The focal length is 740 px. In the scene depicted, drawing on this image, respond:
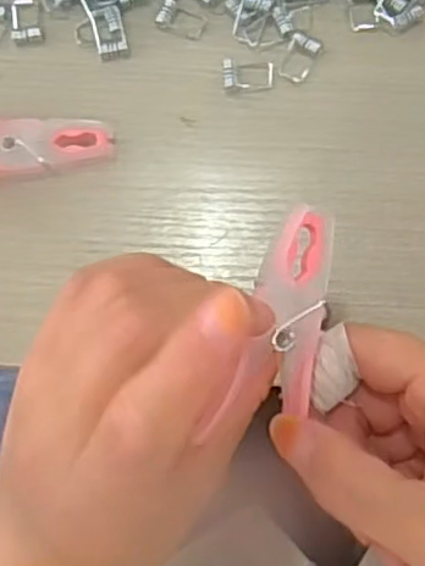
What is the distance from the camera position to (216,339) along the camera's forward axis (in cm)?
16.0

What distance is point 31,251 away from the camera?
1.050 feet

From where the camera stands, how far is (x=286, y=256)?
0.237 metres

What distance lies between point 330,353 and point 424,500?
2.09 inches

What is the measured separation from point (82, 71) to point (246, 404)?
0.589ft

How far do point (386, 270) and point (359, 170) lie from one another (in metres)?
0.046

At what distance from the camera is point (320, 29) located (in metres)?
0.335

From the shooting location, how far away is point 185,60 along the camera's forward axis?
337 millimetres

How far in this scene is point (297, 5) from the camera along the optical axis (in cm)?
33.6

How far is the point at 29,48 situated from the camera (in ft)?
1.125

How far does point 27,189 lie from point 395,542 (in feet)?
0.674

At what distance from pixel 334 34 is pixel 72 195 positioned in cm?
14.1

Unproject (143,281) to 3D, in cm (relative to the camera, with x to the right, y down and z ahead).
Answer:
(-1.9, -0.1, 21.2)

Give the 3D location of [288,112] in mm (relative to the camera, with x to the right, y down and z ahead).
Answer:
(35, -77, 328)

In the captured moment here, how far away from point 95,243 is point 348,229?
10.8 cm

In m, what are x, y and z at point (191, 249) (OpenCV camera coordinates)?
(-0.009, -0.015, 0.319)

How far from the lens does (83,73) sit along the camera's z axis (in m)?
0.337

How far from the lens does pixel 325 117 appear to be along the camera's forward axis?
0.325 metres
